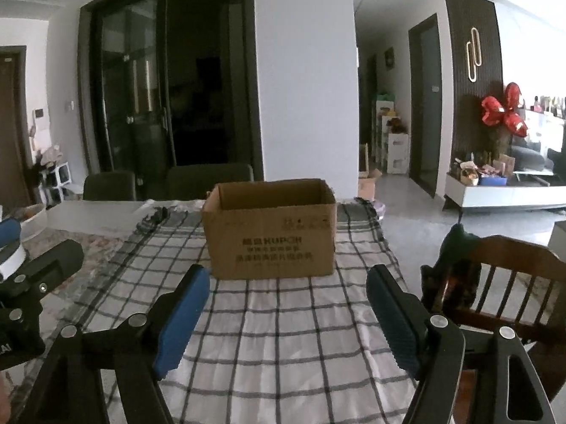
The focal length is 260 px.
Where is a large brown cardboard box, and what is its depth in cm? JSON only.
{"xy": [263, 229], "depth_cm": 43.7}
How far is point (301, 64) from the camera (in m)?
1.388
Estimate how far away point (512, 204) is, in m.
1.868
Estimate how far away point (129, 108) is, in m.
1.671
